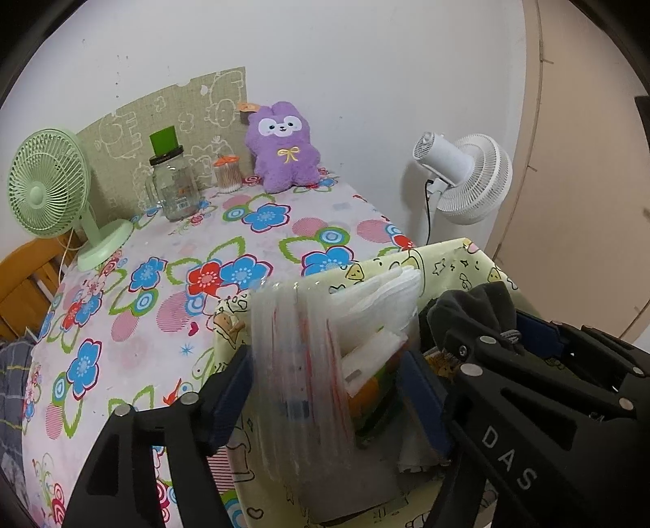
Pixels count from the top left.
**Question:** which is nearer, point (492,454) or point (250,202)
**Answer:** Point (492,454).

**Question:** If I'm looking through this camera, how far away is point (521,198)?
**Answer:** 32.1 in.

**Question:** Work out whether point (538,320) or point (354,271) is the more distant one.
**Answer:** Point (354,271).

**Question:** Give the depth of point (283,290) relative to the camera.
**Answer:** 5.3 in.

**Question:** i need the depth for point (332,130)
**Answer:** 22.1 in.

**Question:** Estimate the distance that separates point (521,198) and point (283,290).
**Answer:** 46.4 in.

